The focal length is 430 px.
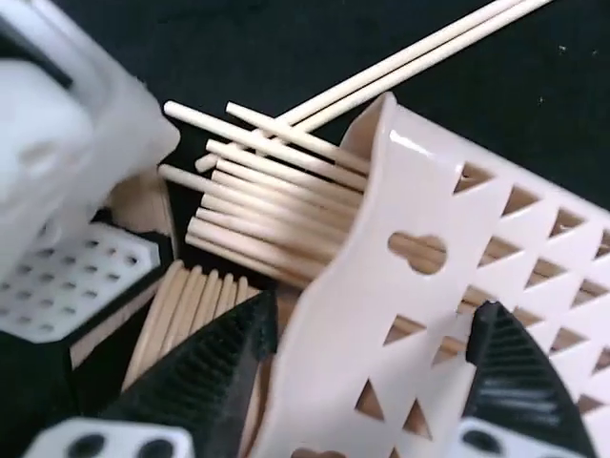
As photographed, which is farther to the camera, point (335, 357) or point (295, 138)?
point (295, 138)

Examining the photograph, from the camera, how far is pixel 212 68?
0.176m

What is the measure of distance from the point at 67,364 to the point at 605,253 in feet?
0.679

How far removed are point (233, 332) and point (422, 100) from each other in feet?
0.428

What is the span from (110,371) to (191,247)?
6.3 centimetres

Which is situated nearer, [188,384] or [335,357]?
[188,384]

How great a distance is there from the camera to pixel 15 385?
6.93 inches

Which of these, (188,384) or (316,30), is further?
(316,30)

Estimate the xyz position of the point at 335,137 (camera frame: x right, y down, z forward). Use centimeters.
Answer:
(1.5, -3.7, 18.4)

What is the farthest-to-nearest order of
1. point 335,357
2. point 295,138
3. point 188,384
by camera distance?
point 295,138
point 335,357
point 188,384

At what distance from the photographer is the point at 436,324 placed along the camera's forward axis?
0.412 feet

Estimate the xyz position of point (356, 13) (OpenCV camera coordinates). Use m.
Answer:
(0.024, -0.087, 0.180)

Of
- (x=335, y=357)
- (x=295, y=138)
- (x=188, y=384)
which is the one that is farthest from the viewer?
(x=295, y=138)

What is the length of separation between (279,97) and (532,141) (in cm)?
11.3

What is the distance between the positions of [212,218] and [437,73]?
113 mm

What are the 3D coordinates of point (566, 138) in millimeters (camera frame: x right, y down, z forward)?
(120, -38, 195)

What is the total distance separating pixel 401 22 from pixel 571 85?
8.2 cm

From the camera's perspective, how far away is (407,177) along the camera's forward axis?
0.439ft

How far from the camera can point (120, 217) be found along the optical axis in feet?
0.547

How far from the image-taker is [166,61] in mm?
175

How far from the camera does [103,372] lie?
183 millimetres

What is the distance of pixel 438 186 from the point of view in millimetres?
136

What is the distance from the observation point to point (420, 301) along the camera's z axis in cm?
12.5
